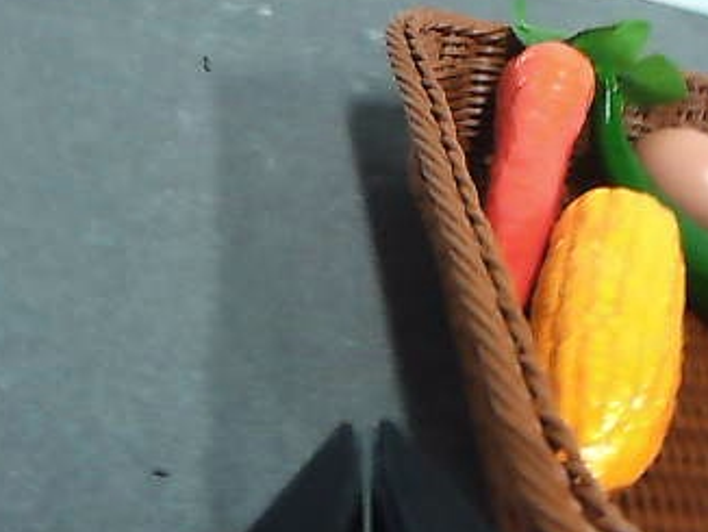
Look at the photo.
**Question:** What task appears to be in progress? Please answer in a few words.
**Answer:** Possibly picking or placing toy food

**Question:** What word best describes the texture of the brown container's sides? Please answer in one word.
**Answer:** Woven

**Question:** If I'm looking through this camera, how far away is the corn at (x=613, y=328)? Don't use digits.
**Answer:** Twenty-eight centimetres.

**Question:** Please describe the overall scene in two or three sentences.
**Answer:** A brown basket stands on a grey surface at the right side of the view and holds several food-like items, including a red-orange carrot shape, a yellow corn shape, something green and a smooth tan rounded object. The left side of the surface is mostly bare apart from shadows and a few small dark specks. The dark tips of a gripper are visible at the bottom edge.

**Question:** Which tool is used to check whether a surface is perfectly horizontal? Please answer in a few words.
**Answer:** A spirit level

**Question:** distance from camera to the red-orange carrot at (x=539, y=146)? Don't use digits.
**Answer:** Thirty-seven centimetres.

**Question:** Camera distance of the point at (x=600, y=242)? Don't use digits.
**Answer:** Thirty-two centimetres.

